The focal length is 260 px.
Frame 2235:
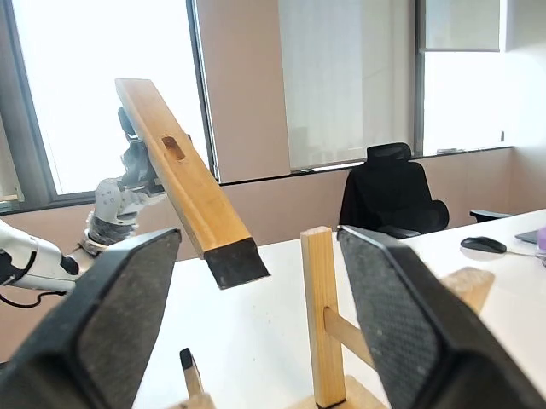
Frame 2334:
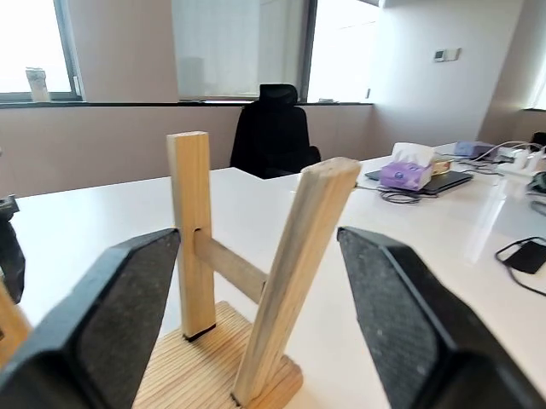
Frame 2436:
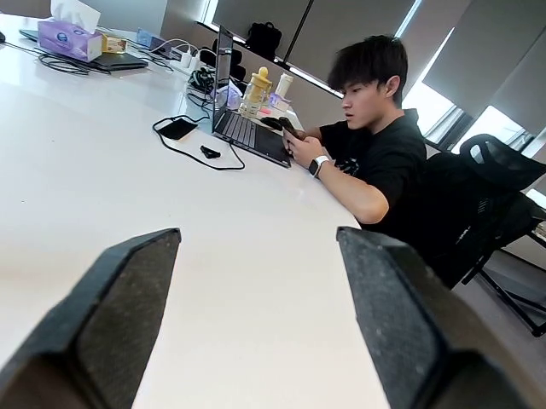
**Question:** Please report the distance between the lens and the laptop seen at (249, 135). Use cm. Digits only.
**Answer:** 70.2

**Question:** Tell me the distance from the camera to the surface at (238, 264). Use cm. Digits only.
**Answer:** 31.0

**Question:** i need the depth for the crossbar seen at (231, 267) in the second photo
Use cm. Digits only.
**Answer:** 19.5

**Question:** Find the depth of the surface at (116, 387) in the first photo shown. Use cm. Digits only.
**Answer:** 6.4

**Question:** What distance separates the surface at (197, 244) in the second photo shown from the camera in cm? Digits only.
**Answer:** 23.1

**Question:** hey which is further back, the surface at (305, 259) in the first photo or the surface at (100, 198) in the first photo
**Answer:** surface at (100, 198) in the first photo

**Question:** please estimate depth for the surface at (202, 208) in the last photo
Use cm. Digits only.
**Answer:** 36.6

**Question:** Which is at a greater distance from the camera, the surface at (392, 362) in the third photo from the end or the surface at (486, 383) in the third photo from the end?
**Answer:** surface at (392, 362) in the third photo from the end

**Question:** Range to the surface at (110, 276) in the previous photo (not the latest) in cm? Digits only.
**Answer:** 6.5

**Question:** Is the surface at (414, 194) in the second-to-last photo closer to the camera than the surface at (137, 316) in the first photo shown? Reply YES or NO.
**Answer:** NO

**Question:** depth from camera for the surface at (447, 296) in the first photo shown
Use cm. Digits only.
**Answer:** 6.1

